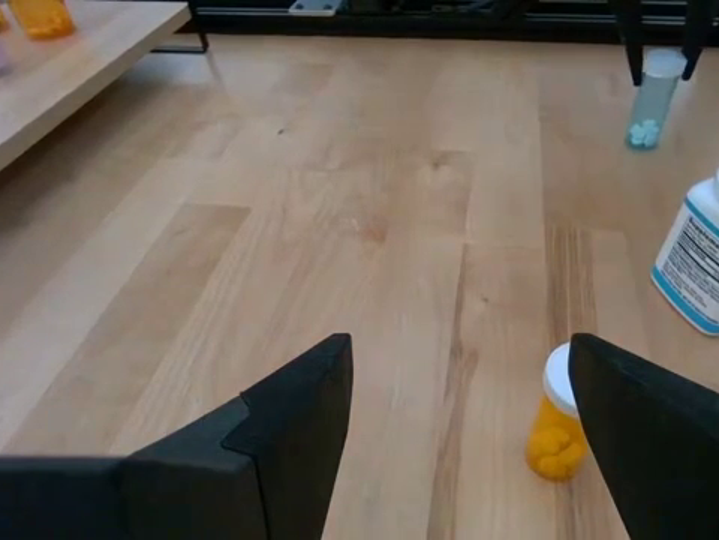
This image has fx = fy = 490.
depth from camera for the surface at (226, 155)
Answer:
14.7 inches.
Which one is farther, camera-wise: the surface at (429, 246) or the surface at (324, 149)?
Answer:
The surface at (324, 149).
How far is the surface at (120, 116) from where the picture was taken?
Answer:
17.0 inches.
